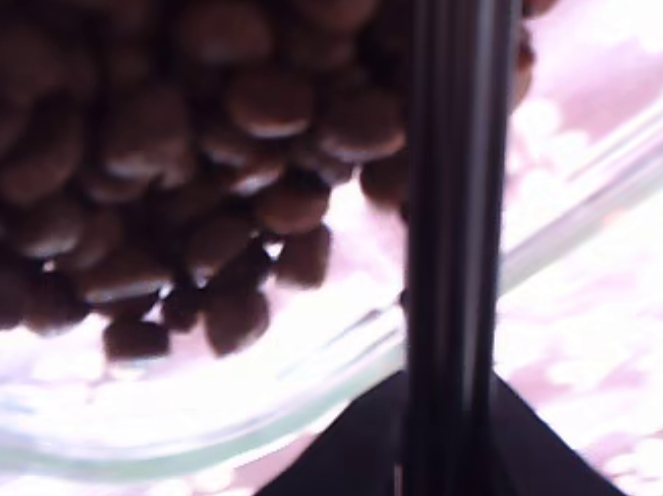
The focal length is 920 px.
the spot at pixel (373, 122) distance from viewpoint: 0.100 m.
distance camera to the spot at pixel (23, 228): 0.096 m.
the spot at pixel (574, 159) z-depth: 0.201 m.
